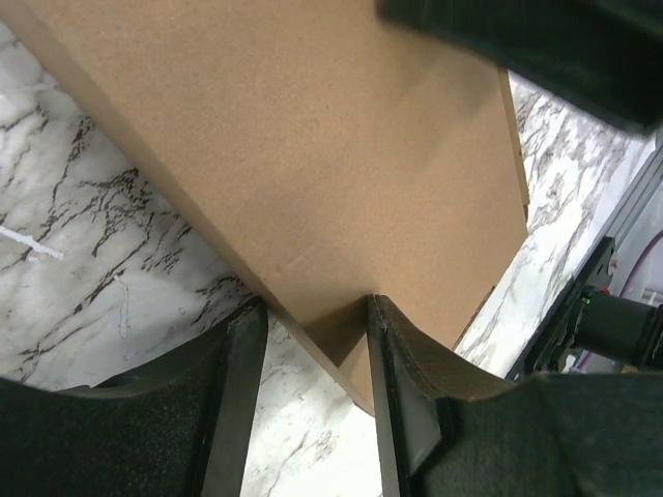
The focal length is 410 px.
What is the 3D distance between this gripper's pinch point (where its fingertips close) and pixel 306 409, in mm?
63

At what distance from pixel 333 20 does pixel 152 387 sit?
9.7 centimetres

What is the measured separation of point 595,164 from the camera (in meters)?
0.369

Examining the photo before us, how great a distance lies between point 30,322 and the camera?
0.104 m

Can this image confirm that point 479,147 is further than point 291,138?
Yes

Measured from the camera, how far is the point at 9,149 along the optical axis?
9.3 cm

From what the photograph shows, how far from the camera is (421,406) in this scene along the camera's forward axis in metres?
0.059

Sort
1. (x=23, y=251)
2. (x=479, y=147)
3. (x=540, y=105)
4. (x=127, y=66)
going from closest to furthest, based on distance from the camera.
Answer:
(x=127, y=66), (x=23, y=251), (x=479, y=147), (x=540, y=105)

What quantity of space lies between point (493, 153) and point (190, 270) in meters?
0.135

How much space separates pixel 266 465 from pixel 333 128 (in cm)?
14.4

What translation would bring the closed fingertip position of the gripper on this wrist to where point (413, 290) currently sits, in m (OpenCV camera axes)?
(0.038, -0.004, 0.012)

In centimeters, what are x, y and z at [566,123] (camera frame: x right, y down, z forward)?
(17.4, -9.8, 30.4)

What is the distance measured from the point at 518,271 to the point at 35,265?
0.299m

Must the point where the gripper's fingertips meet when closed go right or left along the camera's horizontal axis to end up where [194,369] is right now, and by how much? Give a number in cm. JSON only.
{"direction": "left", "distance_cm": 2.1}

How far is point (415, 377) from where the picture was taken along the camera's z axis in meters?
0.074

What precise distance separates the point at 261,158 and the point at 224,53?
25 millimetres

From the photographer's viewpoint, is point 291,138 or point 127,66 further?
point 291,138

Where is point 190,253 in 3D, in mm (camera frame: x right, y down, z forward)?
(-46, 0, 129)

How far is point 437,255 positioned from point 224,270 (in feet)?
0.279

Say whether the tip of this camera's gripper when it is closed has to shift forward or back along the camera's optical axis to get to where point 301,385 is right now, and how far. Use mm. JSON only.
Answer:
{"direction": "forward", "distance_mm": 29}

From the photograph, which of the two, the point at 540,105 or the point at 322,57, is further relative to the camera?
the point at 540,105

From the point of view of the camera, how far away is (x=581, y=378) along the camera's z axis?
0.034m

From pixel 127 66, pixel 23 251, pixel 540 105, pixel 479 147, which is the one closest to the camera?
pixel 127 66

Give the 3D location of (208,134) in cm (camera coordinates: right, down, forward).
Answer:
(-2.9, -2.7, 9.2)

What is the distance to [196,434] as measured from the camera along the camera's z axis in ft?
0.233

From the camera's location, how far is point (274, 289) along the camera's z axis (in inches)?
4.56

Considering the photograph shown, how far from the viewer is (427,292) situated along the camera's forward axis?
0.552 feet
